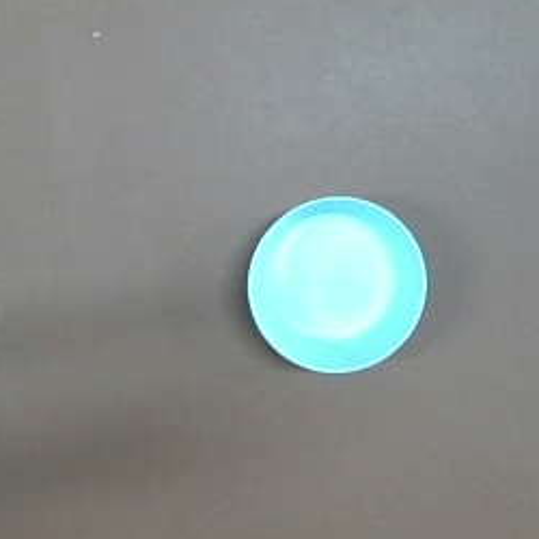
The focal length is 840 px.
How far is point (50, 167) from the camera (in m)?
0.600
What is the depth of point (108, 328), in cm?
61.5
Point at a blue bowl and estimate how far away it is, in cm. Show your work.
Position in the image: (337, 270)
Opposite edges: (249, 284), (425, 284)
Size in pixels = 425 − 249 = 176 px
Physical size ≈ 12.1 cm
Depth = focal length × physical size / size in pixels = 840 × 12.1 / 176 = 57.8 cm
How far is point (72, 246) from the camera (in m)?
0.608
